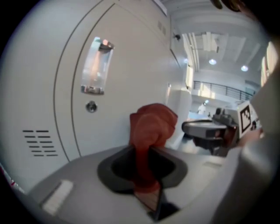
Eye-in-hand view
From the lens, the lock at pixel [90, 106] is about 10.1 cm away.
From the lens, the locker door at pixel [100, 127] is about 12.3 cm away.
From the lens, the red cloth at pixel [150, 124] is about 10.0 cm away.
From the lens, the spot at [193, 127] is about 11.6 cm away.
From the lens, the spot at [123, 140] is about 17.5 cm away.
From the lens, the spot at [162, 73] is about 22.8 cm away.
